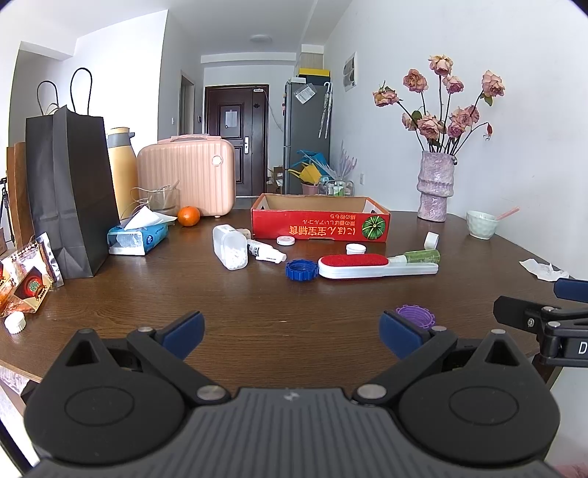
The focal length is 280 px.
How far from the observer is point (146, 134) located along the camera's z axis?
2.517 metres

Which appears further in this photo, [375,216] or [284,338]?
[375,216]

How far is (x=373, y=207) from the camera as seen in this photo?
2.480 feet

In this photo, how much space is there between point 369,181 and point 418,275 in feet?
5.533

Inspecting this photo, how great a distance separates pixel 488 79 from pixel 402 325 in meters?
0.852

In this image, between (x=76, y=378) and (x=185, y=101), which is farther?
(x=185, y=101)

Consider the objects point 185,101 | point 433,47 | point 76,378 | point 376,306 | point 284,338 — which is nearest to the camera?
point 76,378

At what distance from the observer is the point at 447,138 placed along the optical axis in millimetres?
780

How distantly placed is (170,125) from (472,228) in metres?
3.365

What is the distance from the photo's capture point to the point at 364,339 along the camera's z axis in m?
0.311

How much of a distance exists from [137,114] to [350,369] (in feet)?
10.451

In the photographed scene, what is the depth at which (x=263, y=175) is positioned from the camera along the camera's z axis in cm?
500.7

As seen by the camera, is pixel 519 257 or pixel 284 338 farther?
pixel 519 257

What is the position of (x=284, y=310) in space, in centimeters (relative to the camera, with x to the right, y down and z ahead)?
(-1.1, 9.0, 37.1)

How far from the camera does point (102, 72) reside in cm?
213.8

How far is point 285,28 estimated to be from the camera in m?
2.896

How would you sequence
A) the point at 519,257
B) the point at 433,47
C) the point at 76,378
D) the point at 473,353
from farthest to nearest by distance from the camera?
1. the point at 433,47
2. the point at 519,257
3. the point at 473,353
4. the point at 76,378

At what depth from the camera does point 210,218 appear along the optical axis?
80.5 centimetres

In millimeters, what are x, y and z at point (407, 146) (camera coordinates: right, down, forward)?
(659, -562, 1404)

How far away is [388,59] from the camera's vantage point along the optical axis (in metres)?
1.455

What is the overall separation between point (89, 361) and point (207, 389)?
0.172ft

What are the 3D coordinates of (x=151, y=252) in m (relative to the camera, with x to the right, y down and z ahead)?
(-0.309, 0.016, 0.550)

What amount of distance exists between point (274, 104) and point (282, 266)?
479.2 cm
